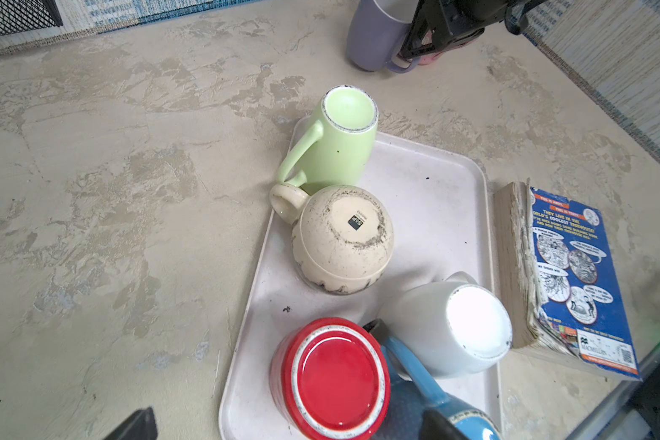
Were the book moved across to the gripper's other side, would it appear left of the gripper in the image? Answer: yes
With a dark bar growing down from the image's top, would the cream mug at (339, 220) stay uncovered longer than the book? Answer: no
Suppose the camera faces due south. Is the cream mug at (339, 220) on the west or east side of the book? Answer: east
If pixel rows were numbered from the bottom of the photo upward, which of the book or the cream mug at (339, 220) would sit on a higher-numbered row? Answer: the cream mug
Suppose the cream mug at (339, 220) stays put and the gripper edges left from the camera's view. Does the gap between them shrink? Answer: no
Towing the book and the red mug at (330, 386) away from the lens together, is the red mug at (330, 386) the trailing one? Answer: yes
